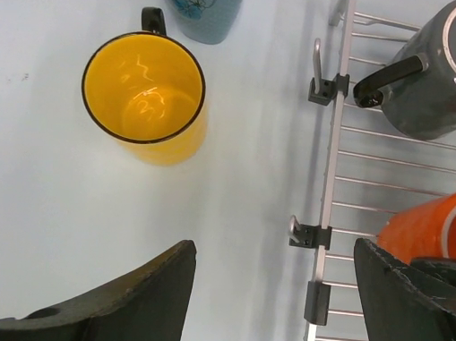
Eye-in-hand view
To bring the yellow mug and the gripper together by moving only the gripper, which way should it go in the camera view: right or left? left
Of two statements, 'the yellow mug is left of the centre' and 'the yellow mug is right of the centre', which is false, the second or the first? the second
